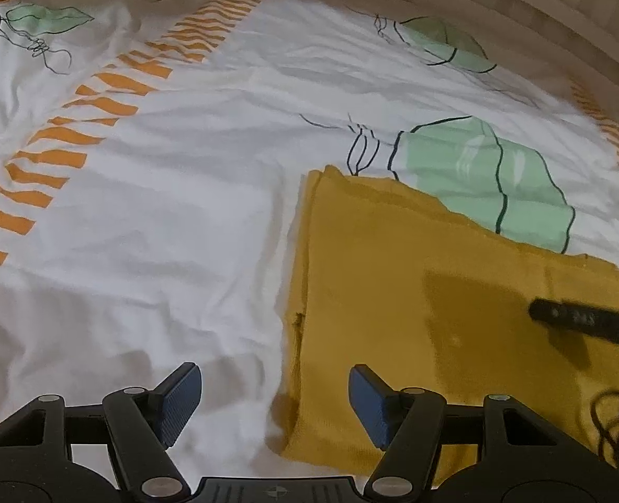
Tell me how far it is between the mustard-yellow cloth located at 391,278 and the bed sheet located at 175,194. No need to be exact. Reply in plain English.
I get 17 cm.

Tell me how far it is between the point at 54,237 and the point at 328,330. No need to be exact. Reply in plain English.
I get 20 cm.

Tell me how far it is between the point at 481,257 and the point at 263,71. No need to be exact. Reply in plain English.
I get 31 cm.

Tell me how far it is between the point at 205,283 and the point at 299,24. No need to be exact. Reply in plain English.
I get 55 cm.

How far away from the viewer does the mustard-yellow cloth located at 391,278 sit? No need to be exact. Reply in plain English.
The camera is 27 cm from the mustard-yellow cloth located at 391,278.

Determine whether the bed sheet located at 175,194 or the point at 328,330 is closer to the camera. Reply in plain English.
It's the point at 328,330.

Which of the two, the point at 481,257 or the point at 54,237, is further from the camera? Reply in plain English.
That's the point at 481,257.

